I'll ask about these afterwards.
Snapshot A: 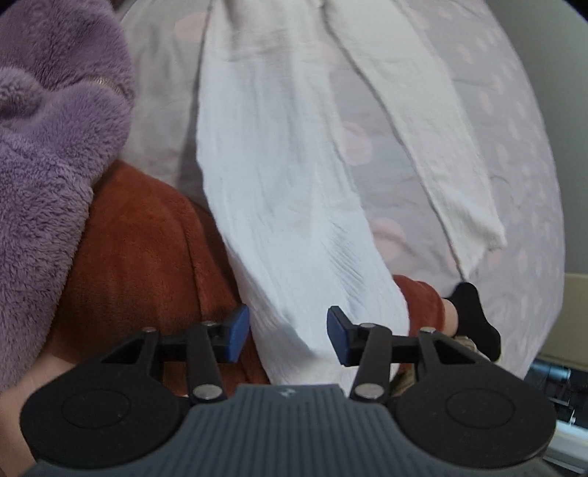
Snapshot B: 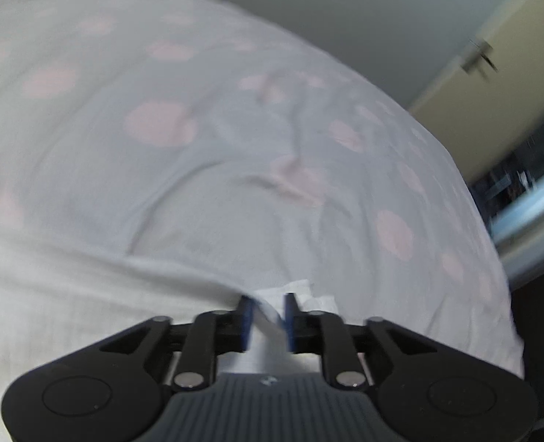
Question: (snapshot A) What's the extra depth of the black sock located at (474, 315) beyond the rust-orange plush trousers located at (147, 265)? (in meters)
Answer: About 0.252 m further away.

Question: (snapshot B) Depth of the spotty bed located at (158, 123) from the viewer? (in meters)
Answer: Depth: 0.227 m.

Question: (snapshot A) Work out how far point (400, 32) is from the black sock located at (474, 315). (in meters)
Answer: They're about 0.572 m apart.

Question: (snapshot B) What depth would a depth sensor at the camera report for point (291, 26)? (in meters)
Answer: Point (291, 26) sits about 1.219 m away.

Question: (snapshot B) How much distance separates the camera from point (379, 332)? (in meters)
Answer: It's roughly 0.078 m from the lens.

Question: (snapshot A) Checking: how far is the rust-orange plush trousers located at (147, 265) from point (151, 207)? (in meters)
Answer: About 0.050 m apart.

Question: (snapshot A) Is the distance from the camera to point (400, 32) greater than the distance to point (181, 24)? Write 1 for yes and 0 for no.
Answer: 1

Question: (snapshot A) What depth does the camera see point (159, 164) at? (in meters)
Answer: I'd say 0.277 m.

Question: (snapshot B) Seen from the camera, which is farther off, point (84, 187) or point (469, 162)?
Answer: Point (469, 162) is more distant.

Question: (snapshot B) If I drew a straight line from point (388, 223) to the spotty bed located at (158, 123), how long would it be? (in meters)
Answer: Roughly 0.278 m.

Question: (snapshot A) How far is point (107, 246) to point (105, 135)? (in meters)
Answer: ~0.078 m

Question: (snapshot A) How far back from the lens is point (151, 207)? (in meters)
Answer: Roughly 0.196 m from the viewpoint.

